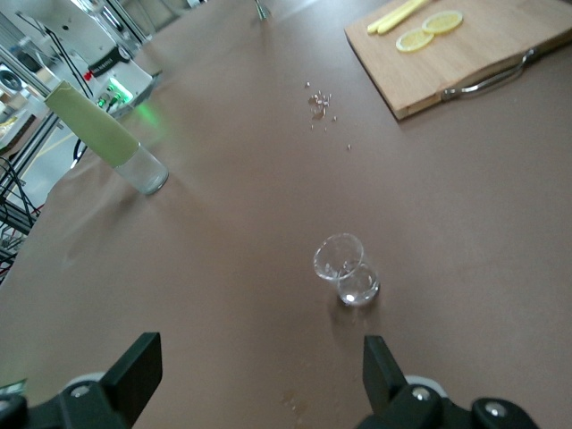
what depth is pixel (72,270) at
65.5 cm.
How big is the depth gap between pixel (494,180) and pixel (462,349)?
7.7 cm.
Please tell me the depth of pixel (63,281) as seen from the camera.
64.6 cm.
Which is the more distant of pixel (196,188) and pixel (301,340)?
Pixel (196,188).
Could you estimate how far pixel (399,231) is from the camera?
37.0 cm.
